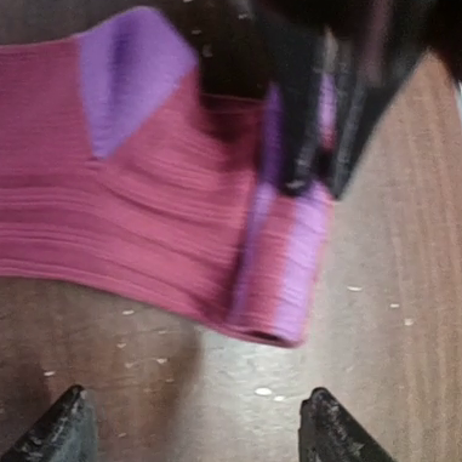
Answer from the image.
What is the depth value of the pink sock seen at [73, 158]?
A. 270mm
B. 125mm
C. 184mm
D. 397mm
B. 125mm
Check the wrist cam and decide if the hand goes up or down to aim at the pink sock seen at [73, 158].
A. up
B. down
A. up
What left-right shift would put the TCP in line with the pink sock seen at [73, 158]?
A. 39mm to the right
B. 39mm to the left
B. 39mm to the left
